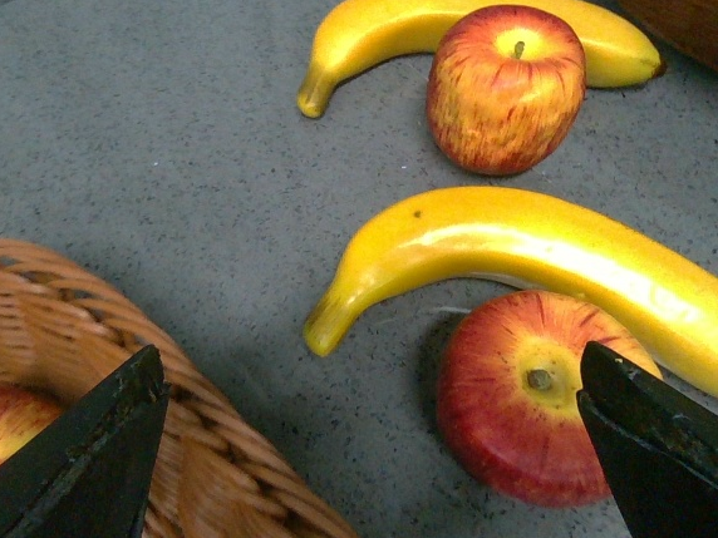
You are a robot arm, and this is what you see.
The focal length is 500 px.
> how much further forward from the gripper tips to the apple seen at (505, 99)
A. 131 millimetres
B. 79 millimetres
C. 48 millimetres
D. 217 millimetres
A. 131 millimetres
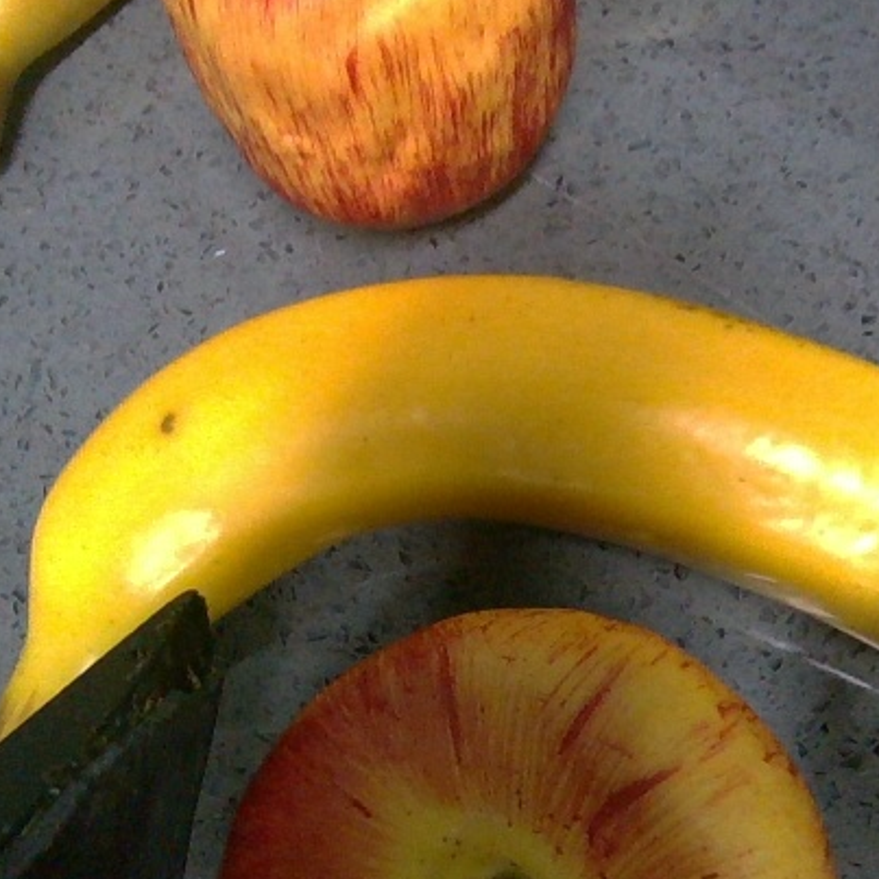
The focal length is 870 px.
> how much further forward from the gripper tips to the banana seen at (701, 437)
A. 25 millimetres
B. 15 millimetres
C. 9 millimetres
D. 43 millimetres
A. 25 millimetres
